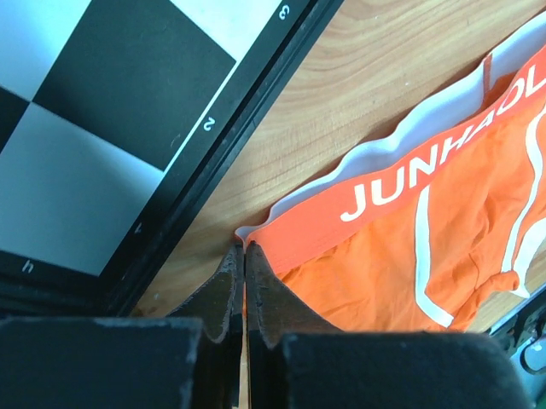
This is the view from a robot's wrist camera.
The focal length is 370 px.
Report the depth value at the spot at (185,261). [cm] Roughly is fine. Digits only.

14

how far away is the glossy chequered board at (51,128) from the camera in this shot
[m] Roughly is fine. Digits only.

0.08

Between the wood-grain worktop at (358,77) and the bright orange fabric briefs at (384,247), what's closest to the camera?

wood-grain worktop

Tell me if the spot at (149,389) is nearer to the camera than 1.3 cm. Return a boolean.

false

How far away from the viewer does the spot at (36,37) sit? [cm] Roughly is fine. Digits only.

7

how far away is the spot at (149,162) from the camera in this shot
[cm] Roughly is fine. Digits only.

10

